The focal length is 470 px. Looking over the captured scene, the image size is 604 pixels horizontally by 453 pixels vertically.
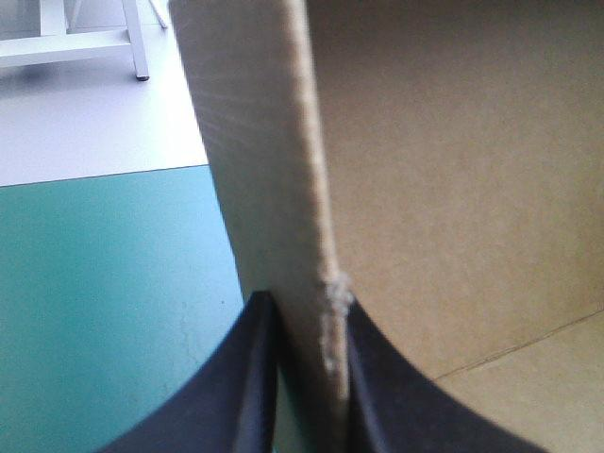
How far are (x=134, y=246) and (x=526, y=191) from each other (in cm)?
36.9

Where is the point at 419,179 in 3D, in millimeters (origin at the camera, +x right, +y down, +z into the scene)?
(50, -10, 191)

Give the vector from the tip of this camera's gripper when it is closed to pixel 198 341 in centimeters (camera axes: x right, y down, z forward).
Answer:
(-9.0, 9.1, 29.6)

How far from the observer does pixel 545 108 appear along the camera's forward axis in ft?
0.68

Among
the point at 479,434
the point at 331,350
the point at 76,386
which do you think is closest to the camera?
the point at 479,434

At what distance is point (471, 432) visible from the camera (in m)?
0.06

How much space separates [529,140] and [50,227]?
1.429ft

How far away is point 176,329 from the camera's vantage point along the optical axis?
0.42m

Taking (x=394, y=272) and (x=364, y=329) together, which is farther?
(x=394, y=272)

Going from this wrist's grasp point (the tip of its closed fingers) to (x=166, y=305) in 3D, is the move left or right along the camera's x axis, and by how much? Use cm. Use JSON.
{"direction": "left", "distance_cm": 12.3}

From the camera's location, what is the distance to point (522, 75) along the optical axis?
0.20 metres

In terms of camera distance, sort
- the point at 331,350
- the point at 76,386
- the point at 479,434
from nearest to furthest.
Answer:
the point at 479,434
the point at 331,350
the point at 76,386

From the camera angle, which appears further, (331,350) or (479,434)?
(331,350)

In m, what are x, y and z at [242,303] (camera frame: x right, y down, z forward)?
(-0.053, 0.095, 0.443)

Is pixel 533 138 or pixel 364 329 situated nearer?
pixel 364 329

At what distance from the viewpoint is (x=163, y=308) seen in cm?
43.1

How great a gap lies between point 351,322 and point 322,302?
1.5 cm

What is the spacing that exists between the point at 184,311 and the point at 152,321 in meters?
0.03

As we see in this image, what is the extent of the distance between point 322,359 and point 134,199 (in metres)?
0.45

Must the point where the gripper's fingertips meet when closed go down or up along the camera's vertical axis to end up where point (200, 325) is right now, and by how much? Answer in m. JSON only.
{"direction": "down", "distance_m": 0.079}

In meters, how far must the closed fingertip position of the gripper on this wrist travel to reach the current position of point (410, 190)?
0.09

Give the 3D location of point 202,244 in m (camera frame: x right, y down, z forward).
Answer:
(-0.098, 0.043, 0.476)

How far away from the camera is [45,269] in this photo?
17.27 inches

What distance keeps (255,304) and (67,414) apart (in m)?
0.34

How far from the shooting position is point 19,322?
40.6cm

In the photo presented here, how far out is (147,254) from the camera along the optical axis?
461 mm

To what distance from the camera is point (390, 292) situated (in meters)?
0.20
